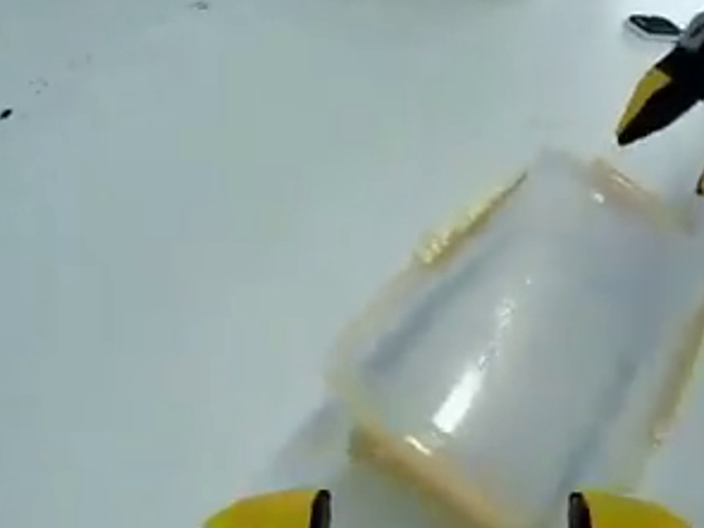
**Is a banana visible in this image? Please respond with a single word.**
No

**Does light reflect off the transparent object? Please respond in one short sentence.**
Yes, bright reflections are visible on it.

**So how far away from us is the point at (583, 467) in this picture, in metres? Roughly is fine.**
Approx. 0.21 metres.

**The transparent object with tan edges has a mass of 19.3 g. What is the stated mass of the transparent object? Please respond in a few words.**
19.3 g

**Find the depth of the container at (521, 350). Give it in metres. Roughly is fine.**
Approx. 0.25 metres.

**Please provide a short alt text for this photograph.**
A clear plastic object with tan edges rests on a pale surface near yellow and black gripper tips.

